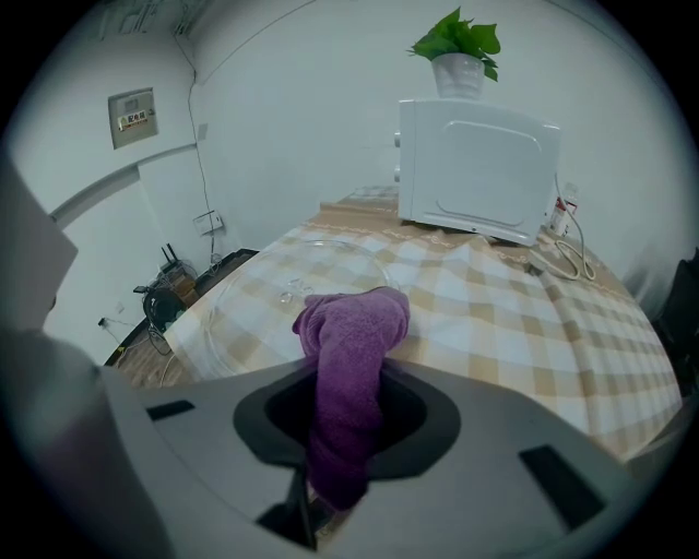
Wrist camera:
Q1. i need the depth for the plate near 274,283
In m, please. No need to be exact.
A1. 0.22 m

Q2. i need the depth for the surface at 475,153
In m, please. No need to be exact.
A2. 0.20 m

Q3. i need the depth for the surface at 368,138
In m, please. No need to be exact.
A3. 0.77 m

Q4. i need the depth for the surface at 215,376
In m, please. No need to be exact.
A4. 0.12 m

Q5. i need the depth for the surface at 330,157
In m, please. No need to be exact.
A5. 0.91 m

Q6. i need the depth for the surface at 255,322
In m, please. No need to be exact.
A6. 0.17 m

